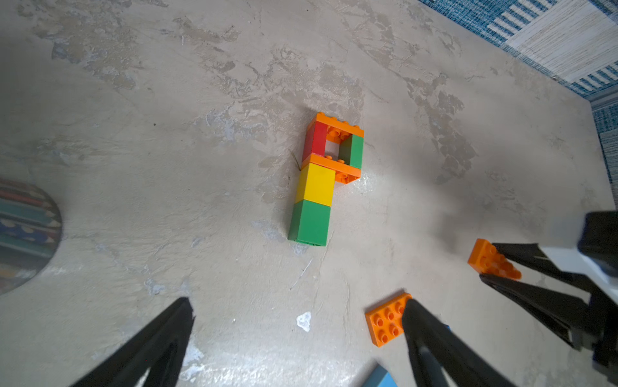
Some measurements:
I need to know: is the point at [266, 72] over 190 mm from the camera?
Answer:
Yes
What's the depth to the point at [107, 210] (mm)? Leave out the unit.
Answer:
193
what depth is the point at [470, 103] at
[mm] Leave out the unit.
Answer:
398
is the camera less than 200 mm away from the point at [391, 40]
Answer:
No
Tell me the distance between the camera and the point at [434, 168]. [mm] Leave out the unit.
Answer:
330
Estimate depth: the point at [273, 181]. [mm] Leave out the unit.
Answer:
246
